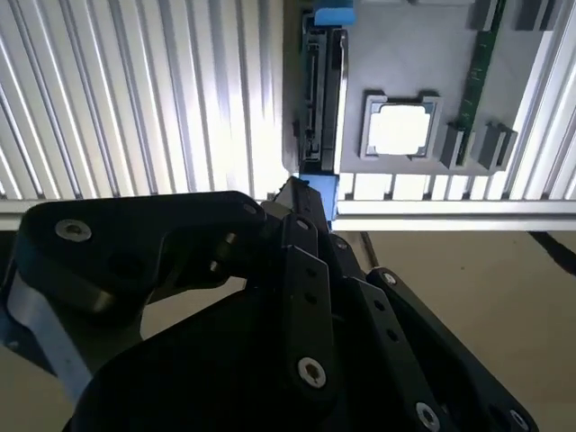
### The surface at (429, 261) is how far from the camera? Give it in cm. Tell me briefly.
The camera is 135.4cm from the surface at (429, 261).

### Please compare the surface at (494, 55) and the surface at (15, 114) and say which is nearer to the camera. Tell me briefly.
The surface at (494, 55) is nearer.

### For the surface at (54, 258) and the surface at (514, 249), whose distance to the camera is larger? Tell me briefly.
The surface at (514, 249), it's more distant.

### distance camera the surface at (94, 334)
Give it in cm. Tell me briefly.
Approximately 6.7cm.

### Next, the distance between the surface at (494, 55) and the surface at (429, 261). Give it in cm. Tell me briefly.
Best guess: 119.0cm.

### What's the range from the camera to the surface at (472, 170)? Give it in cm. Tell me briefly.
33.7cm.

